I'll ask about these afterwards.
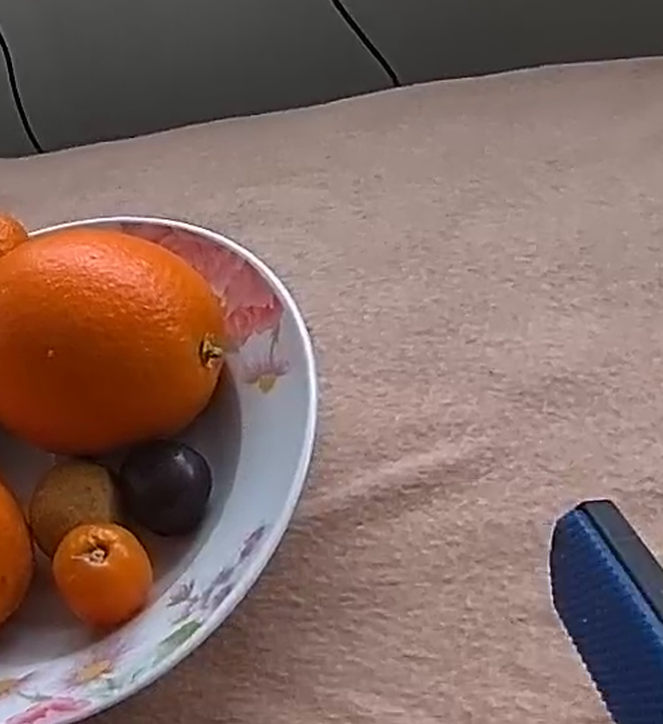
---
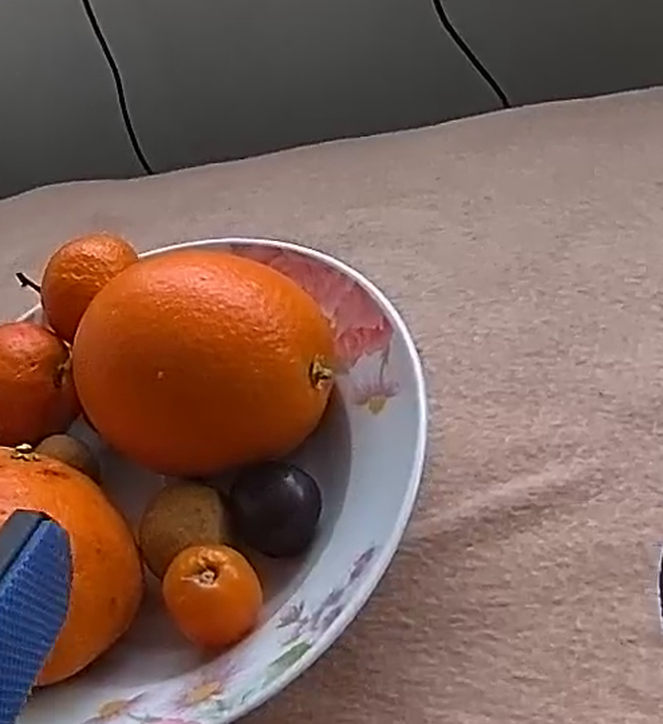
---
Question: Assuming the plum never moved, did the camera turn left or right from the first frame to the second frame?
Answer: left

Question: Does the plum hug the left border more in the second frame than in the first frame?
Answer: no

